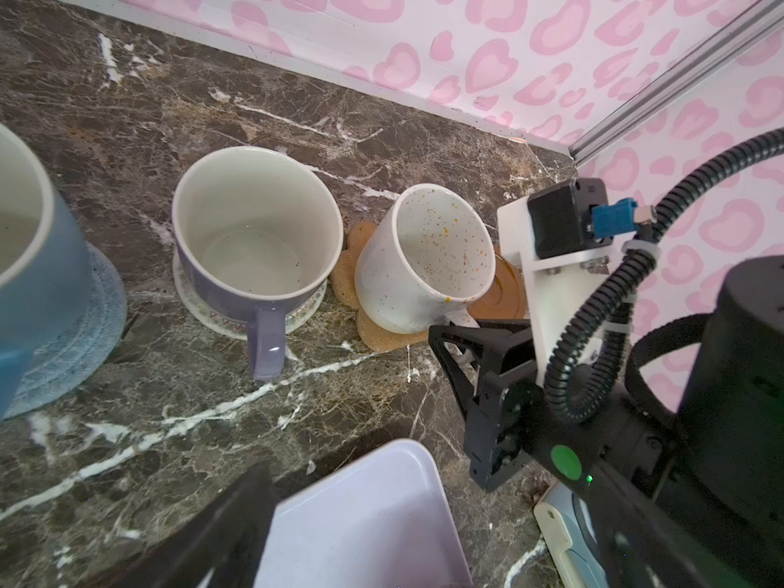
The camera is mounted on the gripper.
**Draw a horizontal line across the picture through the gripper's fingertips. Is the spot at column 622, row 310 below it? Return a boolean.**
False

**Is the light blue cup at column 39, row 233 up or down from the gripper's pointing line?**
Up

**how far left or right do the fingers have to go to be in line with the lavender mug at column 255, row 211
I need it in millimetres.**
123 mm left

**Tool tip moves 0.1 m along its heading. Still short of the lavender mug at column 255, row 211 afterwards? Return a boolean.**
True

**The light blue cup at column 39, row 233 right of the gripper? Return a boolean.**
False

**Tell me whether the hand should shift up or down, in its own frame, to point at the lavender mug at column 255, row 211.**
Up

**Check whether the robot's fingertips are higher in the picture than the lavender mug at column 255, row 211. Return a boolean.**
False

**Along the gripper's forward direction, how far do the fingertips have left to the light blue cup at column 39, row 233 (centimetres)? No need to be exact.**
6 cm

